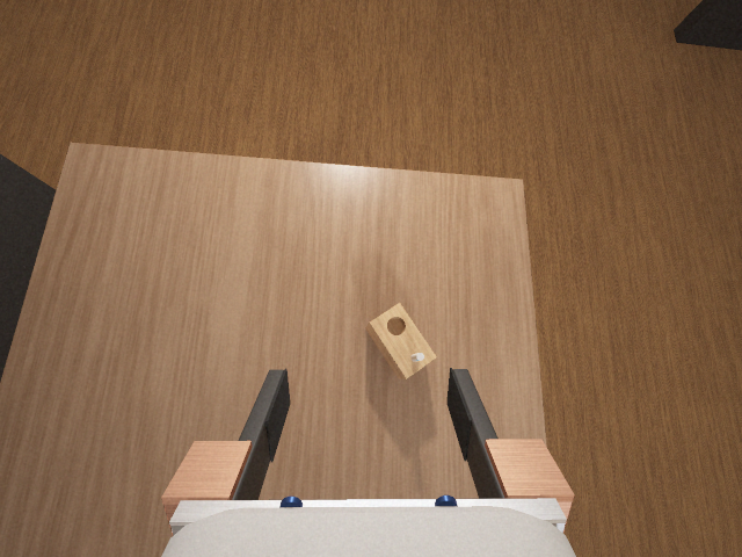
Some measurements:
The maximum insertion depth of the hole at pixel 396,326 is 0.012m.
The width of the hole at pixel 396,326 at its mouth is 0.018m.
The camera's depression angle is 74 degrees.
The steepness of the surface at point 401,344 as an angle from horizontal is 0 degrees.
